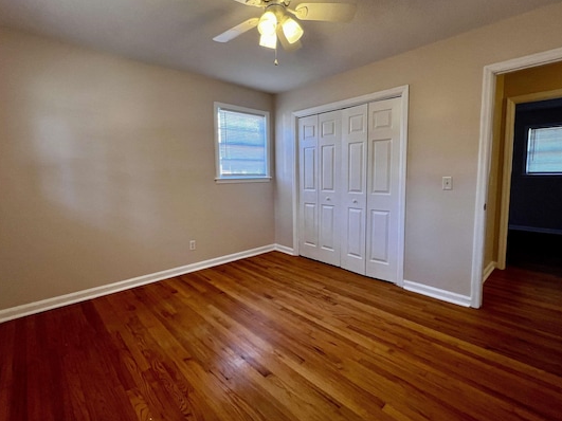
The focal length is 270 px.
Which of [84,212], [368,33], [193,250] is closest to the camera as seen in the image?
[368,33]

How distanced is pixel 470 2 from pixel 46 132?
3.55 meters

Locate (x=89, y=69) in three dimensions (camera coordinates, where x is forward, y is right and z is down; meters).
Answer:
(2.56, -1.81, -1.35)

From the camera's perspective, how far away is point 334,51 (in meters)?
2.55

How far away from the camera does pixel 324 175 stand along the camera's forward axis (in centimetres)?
355

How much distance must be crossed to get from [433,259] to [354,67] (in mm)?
2246

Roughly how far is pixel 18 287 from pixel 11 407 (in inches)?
50.7

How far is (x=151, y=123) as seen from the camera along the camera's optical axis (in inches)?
117

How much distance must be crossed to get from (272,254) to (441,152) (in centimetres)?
264

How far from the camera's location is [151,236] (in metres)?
3.10

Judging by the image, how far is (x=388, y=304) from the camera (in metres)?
2.52

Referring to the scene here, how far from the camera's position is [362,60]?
9.10 ft

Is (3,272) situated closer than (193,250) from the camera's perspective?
Yes

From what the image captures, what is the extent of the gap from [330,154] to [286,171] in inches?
32.1

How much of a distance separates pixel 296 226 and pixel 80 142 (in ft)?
8.87

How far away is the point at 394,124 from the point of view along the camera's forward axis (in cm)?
277

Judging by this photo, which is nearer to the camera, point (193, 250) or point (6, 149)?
point (6, 149)

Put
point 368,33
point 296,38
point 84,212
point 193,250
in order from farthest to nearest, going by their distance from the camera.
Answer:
point 193,250 → point 84,212 → point 368,33 → point 296,38

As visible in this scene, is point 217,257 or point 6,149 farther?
point 217,257

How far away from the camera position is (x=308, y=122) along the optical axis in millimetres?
3630

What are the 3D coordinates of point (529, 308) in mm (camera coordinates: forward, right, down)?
(2340, 2223, 866)

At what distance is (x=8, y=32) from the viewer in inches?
86.6

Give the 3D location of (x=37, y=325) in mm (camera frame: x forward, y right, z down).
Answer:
(2290, -1980, 928)
